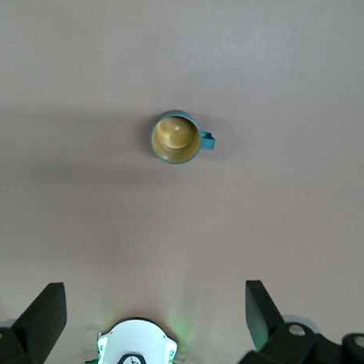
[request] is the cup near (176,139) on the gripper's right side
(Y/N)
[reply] Y
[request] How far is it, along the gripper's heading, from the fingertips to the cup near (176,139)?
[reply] Close to 42.6 centimetres.
